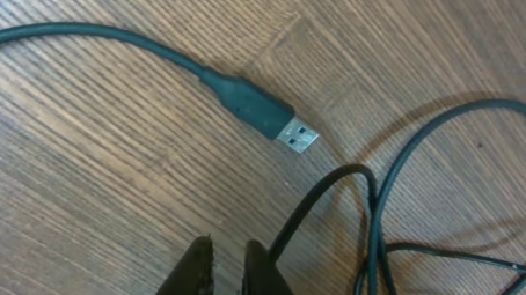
The forward offset of the USB plug at (256, 107) from the gripper's fingertips along the approach axis is 6 centimetres.
The lateral shift required before the jaws line up with the USB plug at (256, 107) is 1 centimetre right.
